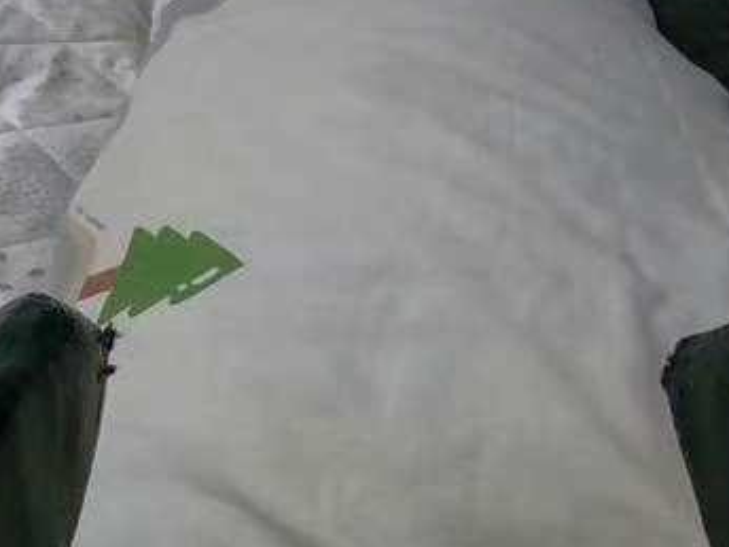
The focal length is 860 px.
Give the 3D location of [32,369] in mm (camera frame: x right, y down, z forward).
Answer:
(-30, 9, 76)

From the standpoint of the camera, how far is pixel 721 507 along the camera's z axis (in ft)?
0.303

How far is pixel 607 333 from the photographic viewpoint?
0.216 meters

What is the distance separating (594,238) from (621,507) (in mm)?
83

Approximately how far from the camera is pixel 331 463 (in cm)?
19.4

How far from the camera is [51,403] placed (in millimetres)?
79

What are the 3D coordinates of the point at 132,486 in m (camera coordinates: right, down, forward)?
(-0.055, 0.050, 0.200)

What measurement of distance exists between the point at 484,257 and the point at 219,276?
7.2 cm

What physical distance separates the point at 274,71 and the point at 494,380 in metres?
0.163

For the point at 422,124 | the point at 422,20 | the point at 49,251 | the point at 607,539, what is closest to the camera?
the point at 607,539

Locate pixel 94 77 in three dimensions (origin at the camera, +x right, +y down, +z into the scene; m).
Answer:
(-0.183, -0.132, 0.584)

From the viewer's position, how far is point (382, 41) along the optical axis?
0.326 metres

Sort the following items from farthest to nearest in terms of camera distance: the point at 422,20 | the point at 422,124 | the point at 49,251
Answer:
1. the point at 49,251
2. the point at 422,20
3. the point at 422,124

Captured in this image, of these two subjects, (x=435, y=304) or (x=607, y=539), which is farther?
(x=435, y=304)

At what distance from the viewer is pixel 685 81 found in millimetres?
362

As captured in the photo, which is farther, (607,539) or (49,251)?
(49,251)

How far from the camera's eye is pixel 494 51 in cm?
32.1

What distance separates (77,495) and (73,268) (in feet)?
0.668

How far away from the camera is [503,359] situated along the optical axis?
0.688 ft

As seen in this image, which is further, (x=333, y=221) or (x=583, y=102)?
(x=583, y=102)

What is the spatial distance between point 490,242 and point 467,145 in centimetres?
4.6

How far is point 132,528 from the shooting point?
194mm

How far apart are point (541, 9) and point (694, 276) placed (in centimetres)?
16.9
